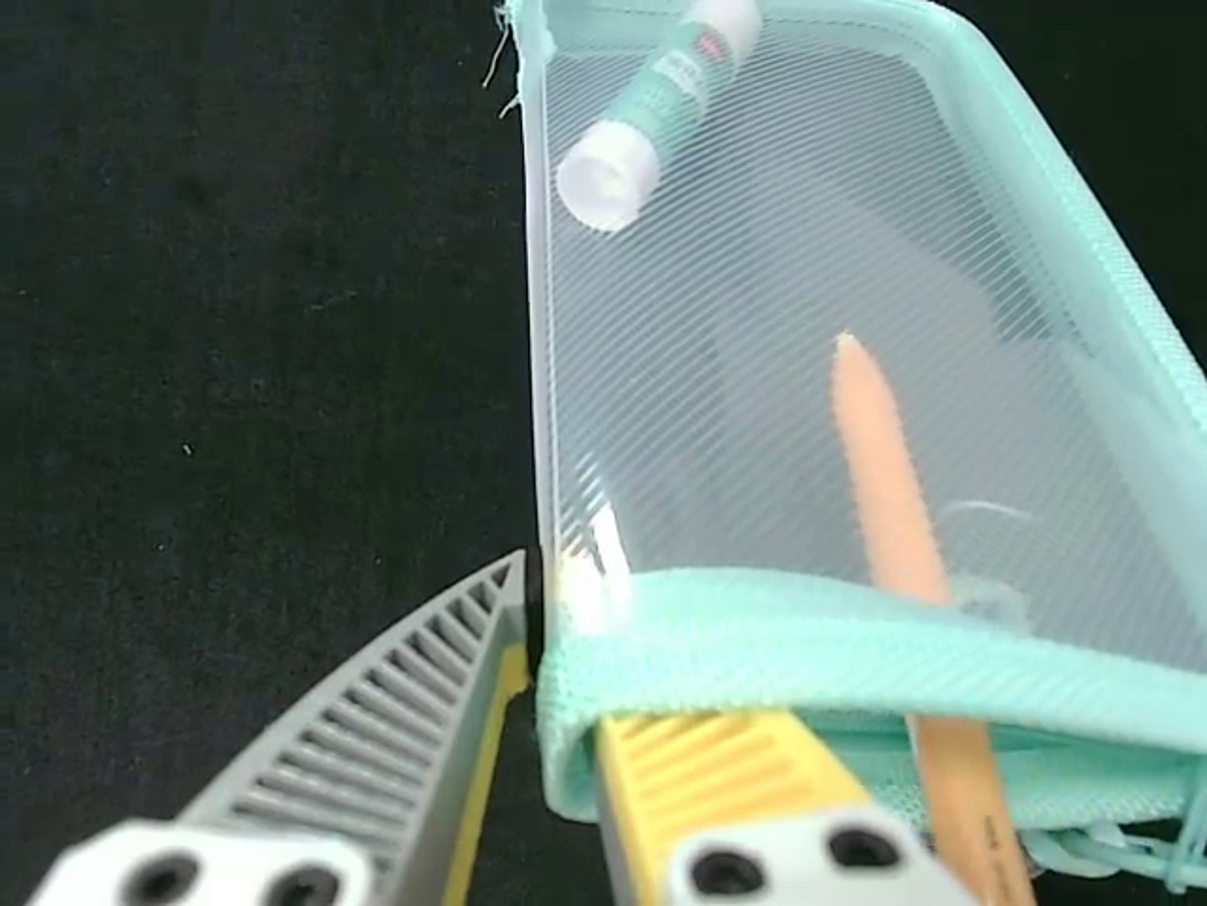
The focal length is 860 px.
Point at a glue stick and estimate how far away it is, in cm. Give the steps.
Pixel: (651, 104)
Endpoints: (628, 84), (694, 130)
Span in the image = sqrt((694 - 628)^2 + (130 - 84)^2) = 80 px
True span: about 2.0 cm
Distance = focal length * true span / span in the image = 860 * 2.0 / 80 = 21.5 cm
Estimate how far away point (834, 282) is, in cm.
19.6
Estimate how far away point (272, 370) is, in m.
0.234
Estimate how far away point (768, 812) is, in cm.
8.0
